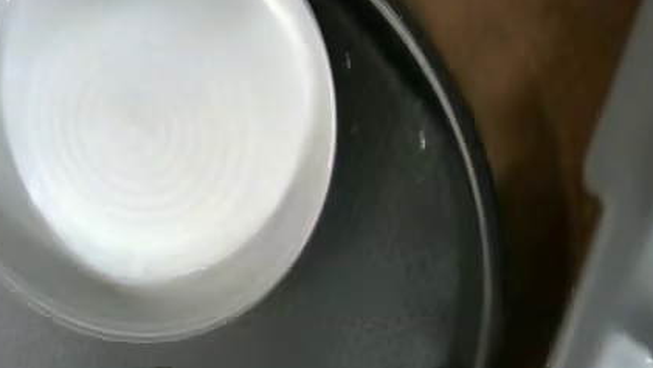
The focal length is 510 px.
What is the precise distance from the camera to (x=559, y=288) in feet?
0.699

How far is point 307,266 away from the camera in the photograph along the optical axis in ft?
0.741

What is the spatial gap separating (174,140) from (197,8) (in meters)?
0.058

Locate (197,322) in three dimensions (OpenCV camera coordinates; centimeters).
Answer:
(-5.5, 5.9, 21.0)

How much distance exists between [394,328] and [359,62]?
0.380 ft

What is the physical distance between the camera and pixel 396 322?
22.4cm

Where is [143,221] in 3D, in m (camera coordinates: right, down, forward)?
(-0.086, 0.018, 0.232)

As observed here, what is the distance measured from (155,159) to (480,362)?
16.4 cm

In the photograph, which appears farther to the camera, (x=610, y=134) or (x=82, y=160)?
(x=82, y=160)

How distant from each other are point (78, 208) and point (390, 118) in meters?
0.153

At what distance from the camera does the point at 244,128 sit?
0.217 meters

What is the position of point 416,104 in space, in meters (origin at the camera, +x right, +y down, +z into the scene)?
(0.036, -0.032, 0.207)

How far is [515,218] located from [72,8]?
0.214m

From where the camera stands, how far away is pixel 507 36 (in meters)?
0.205

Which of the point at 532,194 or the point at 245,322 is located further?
the point at 245,322

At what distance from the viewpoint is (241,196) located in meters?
0.222

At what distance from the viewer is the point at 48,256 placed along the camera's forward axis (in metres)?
0.235

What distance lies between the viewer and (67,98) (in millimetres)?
228

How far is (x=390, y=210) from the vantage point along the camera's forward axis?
0.713 ft

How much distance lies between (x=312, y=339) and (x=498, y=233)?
96 millimetres

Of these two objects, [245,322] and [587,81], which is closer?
[587,81]
